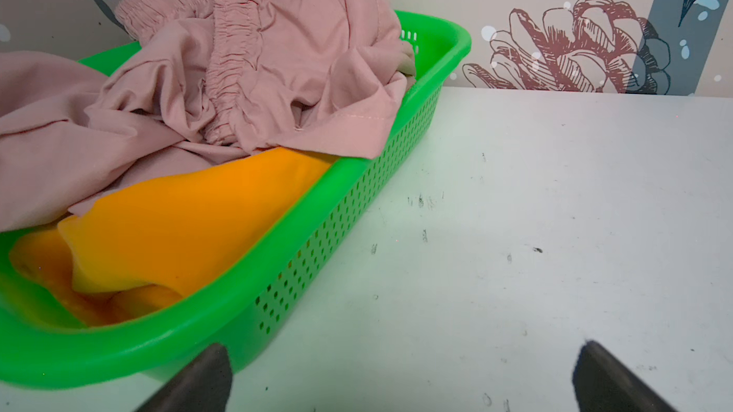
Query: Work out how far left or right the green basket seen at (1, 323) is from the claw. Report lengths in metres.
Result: 0.132 m to the left
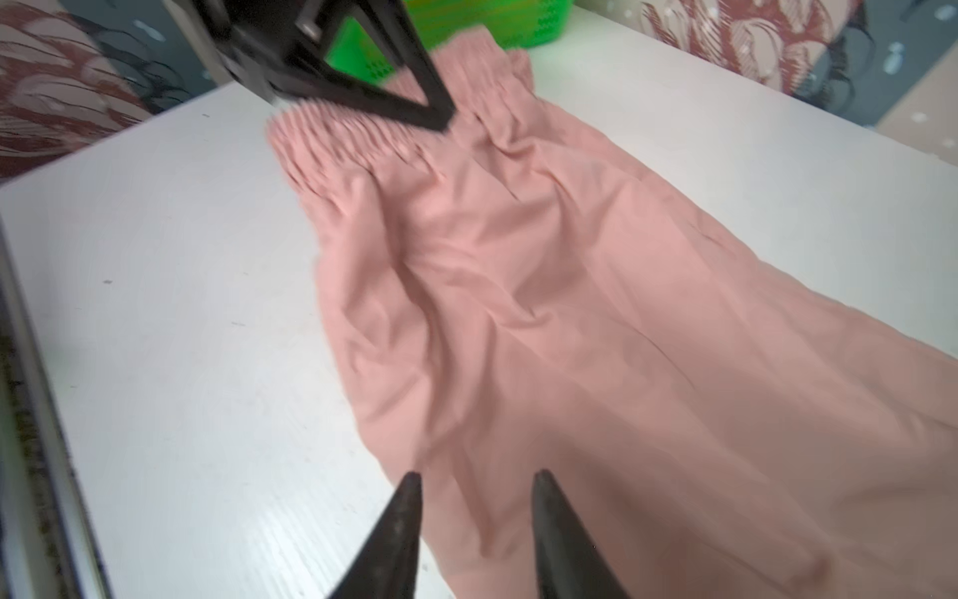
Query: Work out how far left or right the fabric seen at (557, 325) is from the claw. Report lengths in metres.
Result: 0.048 m to the right
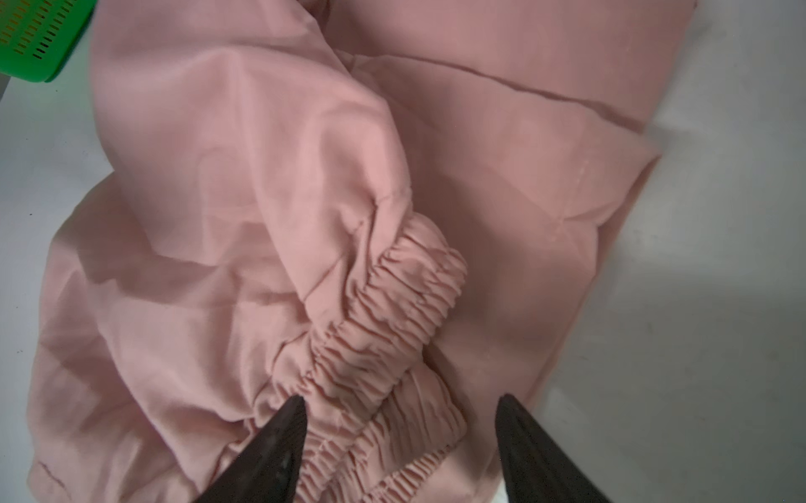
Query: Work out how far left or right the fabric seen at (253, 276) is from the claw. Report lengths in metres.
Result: 0.061 m to the left
